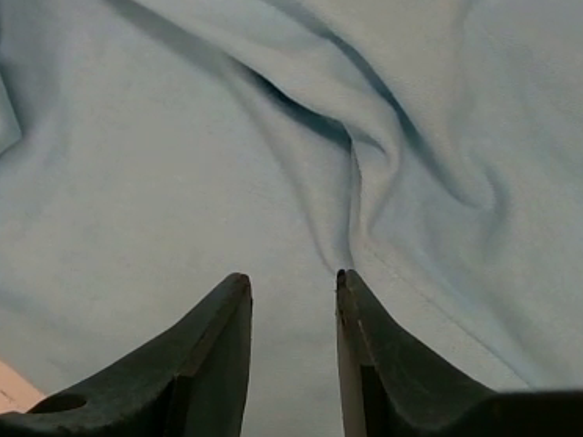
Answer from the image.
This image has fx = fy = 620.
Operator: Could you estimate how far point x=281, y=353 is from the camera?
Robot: 31.1 cm
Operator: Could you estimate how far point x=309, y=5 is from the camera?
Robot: 26.2 cm
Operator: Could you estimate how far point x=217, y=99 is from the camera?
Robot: 32.6 cm
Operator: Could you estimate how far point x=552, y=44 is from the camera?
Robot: 27.6 cm
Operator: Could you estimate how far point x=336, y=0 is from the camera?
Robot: 26.0 cm
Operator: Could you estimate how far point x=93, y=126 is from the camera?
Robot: 34.7 cm
